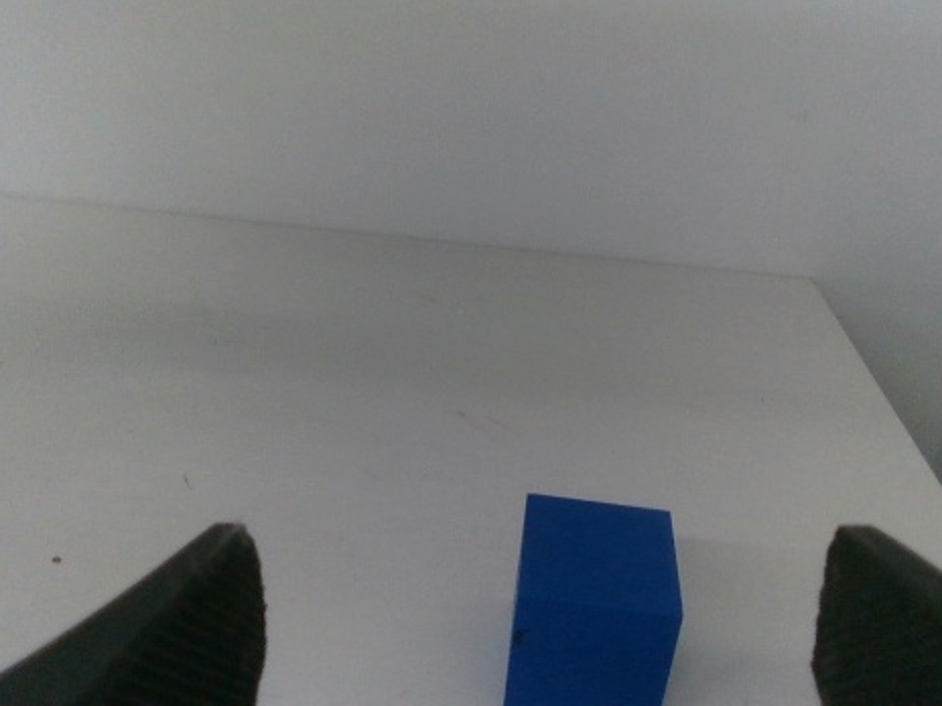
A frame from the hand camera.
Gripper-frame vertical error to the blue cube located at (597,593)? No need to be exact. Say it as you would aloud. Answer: Three inches down
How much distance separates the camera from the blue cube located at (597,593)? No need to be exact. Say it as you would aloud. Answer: Eleven inches
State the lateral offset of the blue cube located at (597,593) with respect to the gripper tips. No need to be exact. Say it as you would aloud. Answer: One inch to the right
